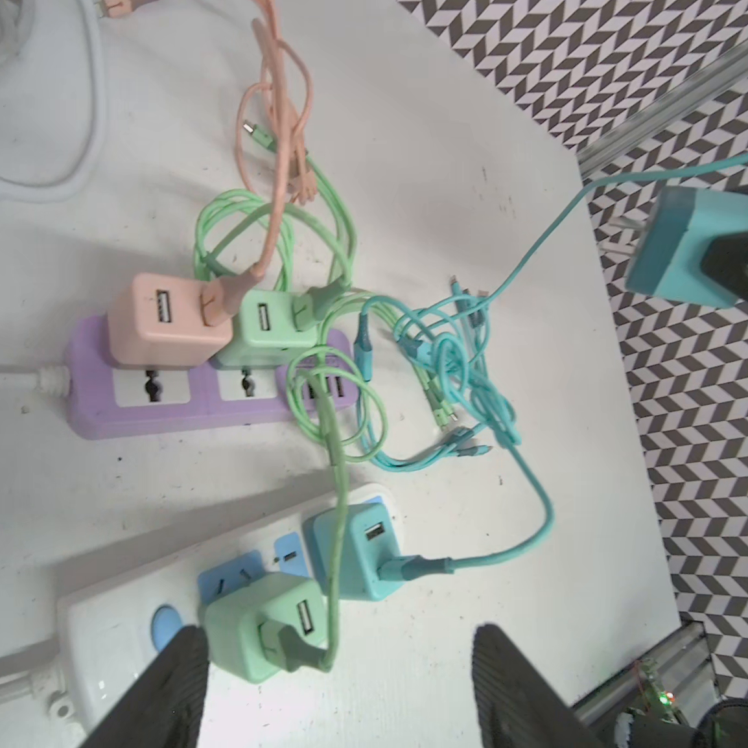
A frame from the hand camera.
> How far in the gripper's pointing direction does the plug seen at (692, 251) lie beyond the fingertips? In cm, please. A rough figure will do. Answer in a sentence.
The forward offset of the plug seen at (692, 251) from the gripper's fingertips along the gripper's pointing direction is 13 cm.
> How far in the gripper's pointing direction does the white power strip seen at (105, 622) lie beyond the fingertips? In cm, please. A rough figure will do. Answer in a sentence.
The forward offset of the white power strip seen at (105, 622) from the gripper's fingertips along the gripper's pointing direction is 6 cm.
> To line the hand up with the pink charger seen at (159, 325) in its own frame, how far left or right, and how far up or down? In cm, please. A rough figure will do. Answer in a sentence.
To center the pink charger seen at (159, 325) on the tool axis, the gripper moves 7 cm to the left and 4 cm up.
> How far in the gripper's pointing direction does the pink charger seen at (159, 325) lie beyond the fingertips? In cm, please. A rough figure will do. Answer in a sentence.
The forward offset of the pink charger seen at (159, 325) from the gripper's fingertips along the gripper's pointing direction is 10 cm.
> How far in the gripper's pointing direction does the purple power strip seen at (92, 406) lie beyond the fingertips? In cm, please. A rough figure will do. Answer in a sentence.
The forward offset of the purple power strip seen at (92, 406) from the gripper's fingertips along the gripper's pointing direction is 11 cm.
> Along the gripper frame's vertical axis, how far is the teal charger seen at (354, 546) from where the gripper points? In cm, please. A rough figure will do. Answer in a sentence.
For the arm to point straight at the teal charger seen at (354, 546), its up/down shift in the gripper frame is 6 cm down.
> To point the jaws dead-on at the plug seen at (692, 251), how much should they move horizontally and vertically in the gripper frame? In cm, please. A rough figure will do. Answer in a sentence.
To center the plug seen at (692, 251) on the tool axis, the gripper moves 16 cm to the right and 6 cm up.
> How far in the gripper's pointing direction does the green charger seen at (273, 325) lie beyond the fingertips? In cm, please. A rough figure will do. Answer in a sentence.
The forward offset of the green charger seen at (273, 325) from the gripper's fingertips along the gripper's pointing direction is 14 cm.
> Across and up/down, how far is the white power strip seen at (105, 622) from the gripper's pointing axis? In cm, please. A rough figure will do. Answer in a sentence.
To center the white power strip seen at (105, 622) on the tool axis, the gripper moves 9 cm to the left and 7 cm down.
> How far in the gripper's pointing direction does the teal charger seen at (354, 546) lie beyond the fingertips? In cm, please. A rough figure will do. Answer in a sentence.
The forward offset of the teal charger seen at (354, 546) from the gripper's fingertips along the gripper's pointing direction is 10 cm.
